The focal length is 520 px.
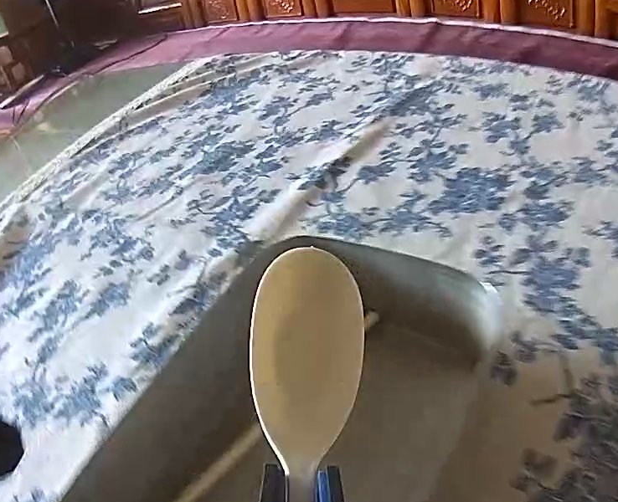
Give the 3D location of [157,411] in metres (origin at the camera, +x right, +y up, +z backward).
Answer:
(-0.066, -0.067, -0.208)

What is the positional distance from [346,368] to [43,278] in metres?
0.34

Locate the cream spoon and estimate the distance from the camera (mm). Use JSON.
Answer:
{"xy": [308, 353], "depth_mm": 137}

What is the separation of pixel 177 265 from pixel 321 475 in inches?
10.44

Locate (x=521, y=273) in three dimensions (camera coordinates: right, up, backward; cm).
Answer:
(12.5, -0.9, -28.8)

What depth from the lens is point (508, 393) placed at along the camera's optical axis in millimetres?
229

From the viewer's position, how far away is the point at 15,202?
51.7cm

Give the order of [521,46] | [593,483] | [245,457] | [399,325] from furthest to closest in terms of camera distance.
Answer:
1. [521,46]
2. [399,325]
3. [245,457]
4. [593,483]

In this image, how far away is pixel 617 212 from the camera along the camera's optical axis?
0.32 m

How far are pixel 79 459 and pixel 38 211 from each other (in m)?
0.32

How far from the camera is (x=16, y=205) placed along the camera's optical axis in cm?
49.5

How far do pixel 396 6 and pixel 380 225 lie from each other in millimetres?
1053

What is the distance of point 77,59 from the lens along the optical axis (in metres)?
1.54

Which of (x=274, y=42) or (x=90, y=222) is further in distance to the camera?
(x=274, y=42)

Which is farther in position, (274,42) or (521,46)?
(274,42)

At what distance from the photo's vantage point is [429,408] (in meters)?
0.23

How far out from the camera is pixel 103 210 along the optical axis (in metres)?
0.45

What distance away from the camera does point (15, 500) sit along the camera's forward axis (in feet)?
0.75
